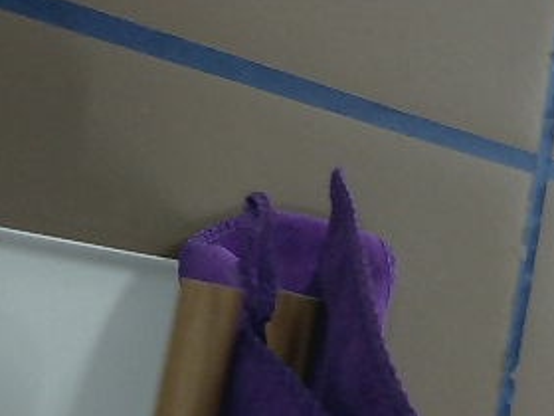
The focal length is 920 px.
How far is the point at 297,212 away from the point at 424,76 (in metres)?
0.09

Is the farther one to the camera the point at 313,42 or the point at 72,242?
the point at 313,42

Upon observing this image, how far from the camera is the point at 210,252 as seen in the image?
1.115ft

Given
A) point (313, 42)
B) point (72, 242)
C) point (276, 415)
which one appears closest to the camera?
point (276, 415)

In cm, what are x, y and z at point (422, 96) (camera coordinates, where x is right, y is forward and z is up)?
(6.6, 41.2, 5.1)

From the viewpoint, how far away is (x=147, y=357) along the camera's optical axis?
353mm

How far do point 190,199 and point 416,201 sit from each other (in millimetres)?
109

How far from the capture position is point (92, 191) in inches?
13.46

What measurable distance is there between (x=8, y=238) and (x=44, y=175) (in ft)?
0.08

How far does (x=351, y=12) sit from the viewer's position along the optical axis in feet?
1.28

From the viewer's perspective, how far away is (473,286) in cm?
43.0

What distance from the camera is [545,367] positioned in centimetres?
45.6

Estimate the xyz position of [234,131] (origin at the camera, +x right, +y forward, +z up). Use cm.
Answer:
(-1.7, 36.8, 3.0)

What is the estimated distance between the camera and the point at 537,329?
452 mm

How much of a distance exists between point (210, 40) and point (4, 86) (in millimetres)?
79

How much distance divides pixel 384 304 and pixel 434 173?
0.07 metres

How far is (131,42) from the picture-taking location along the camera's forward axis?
346 mm

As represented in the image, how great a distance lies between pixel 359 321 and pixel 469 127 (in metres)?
0.21

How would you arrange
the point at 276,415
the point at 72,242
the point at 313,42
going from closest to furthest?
1. the point at 276,415
2. the point at 72,242
3. the point at 313,42

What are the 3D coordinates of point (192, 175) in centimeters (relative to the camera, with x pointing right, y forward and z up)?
(-3.2, 36.0, 1.3)

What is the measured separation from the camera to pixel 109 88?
0.34 metres

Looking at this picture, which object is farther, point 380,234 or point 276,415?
point 380,234
